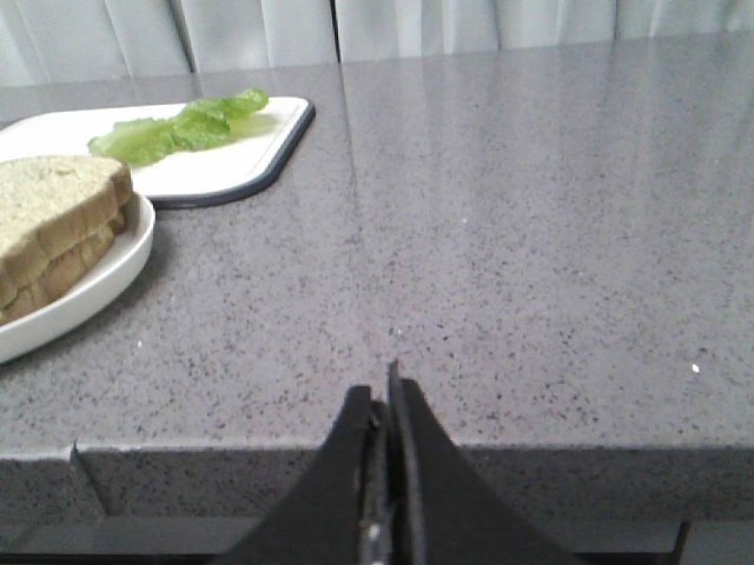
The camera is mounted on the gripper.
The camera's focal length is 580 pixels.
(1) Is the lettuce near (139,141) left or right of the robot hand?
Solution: That's left.
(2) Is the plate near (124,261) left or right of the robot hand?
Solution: That's left.
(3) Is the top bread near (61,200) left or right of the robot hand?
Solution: That's left.
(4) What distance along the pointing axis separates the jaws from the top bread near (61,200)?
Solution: 19.8 centimeters ahead.
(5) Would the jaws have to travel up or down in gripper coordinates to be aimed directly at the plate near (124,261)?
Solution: Shift down.
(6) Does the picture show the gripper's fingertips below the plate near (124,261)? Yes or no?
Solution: Yes.
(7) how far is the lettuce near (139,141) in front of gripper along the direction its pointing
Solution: Estimated 35.3 centimeters.
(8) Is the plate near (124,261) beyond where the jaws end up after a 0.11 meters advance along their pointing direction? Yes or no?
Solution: yes
